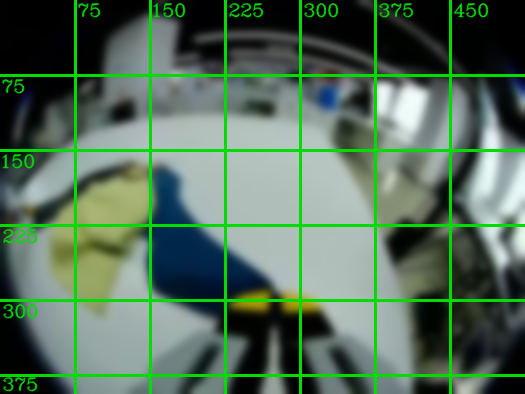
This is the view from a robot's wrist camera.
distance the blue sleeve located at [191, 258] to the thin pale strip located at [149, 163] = 35.9 cm.
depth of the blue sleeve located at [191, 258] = 18.6 cm.
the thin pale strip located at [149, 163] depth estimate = 37.9 cm.
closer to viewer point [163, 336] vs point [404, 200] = Point [163, 336].
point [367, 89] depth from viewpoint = 290.1 cm.
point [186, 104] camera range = 86.6 cm.
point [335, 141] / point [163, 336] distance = 379.6 cm.
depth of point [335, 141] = 326.5 cm.
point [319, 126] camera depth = 201.4 cm.
